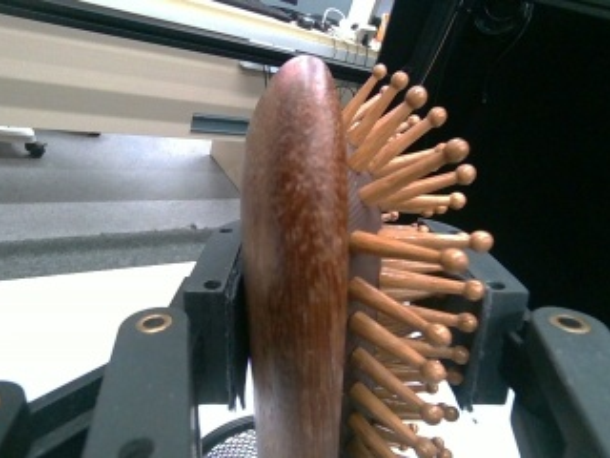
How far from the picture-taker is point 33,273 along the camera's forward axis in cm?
111.0

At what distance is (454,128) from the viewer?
4.437 feet

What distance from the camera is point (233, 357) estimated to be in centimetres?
8.3

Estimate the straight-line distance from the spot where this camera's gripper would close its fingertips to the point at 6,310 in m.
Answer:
0.30

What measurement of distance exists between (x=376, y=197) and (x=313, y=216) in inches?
1.39

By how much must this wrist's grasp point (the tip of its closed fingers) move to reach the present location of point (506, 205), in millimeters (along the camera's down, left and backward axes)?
(-78, -598, -1143)

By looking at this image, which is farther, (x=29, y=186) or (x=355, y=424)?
(x=29, y=186)

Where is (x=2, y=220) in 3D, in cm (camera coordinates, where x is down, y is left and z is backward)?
(-2.6, 93.2, -123.6)

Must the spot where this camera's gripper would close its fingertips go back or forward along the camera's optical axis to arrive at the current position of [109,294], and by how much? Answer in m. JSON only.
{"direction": "forward", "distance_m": 0.225}

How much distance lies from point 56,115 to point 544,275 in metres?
1.45

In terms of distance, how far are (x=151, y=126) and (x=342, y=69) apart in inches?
24.31

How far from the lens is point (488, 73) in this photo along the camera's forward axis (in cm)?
124.8

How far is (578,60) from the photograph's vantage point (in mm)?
1055

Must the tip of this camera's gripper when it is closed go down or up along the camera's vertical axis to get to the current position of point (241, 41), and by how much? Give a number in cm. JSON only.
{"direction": "up", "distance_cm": 44.5}

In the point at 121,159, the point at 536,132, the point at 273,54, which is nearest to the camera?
the point at 273,54

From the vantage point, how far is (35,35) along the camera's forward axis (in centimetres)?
98.5

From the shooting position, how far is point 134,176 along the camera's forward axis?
1.67 meters

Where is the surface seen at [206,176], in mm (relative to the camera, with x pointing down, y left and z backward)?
(-238, 446, -1860)

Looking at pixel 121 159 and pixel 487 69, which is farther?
pixel 121 159

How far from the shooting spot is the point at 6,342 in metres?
0.27

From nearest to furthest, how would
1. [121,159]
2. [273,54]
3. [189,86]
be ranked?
[273,54]
[189,86]
[121,159]

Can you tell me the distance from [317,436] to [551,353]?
0.04 metres

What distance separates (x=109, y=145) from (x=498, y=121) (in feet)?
5.11

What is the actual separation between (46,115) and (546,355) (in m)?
1.34

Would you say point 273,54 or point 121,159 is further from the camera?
point 121,159

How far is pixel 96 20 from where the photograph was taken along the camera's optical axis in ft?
2.54

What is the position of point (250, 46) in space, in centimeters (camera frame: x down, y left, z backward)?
(-43.1, 12.9, -96.8)
